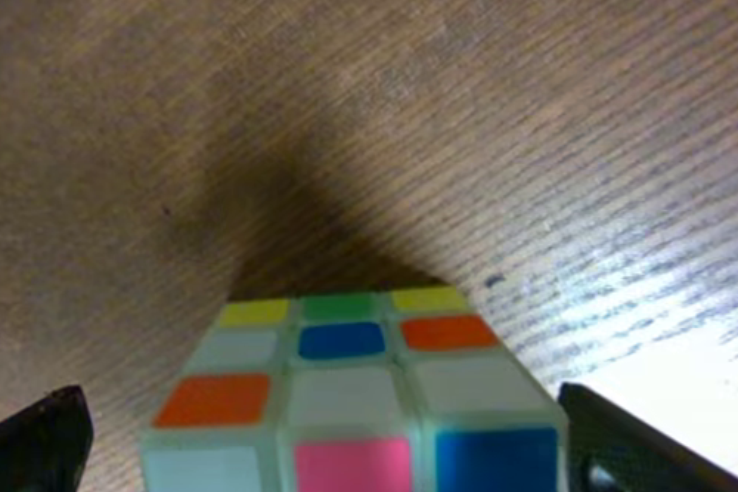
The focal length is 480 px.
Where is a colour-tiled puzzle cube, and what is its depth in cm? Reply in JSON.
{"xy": [354, 399], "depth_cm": 6.9}
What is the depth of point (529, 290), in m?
0.112
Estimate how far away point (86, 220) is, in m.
0.115
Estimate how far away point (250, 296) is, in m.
0.116
